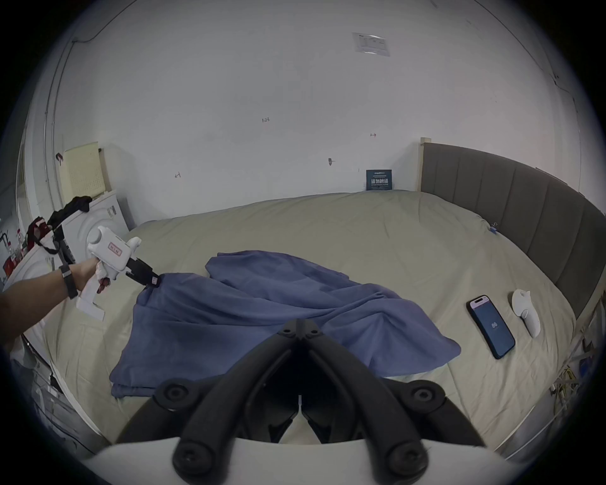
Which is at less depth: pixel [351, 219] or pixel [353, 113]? pixel [351, 219]
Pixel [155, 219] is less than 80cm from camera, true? no
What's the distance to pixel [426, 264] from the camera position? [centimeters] 37.8cm
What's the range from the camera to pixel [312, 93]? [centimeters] 76.0cm
